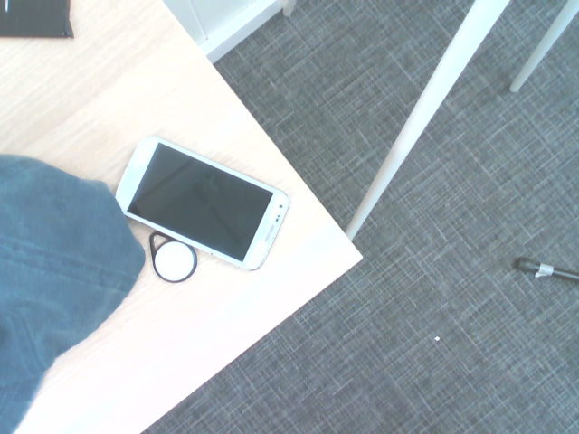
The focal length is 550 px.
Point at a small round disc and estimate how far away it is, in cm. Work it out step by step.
Position in the image: (174, 262)
Endpoints: (151, 252), (193, 270)
Size in pixels = sqrt((193 - 151)**2 + (270 - 252)**2) = 46 px
Real size ~ 4.2 cm
Depth = focal length * real size / size in pixels = 550 * 4.2 / 46 = 50.2 cm
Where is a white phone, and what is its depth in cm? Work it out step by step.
Position in the image: (204, 202)
Endpoints: (125, 170), (276, 236)
Size in pixels = sqrt((276 - 125)**2 + (236 - 170)**2) = 165 px
Real size ~ 14.6 cm
Depth = focal length * real size / size in pixels = 550 * 14.6 / 165 = 48.7 cm
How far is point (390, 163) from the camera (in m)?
0.696
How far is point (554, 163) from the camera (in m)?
1.330
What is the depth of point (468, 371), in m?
1.268
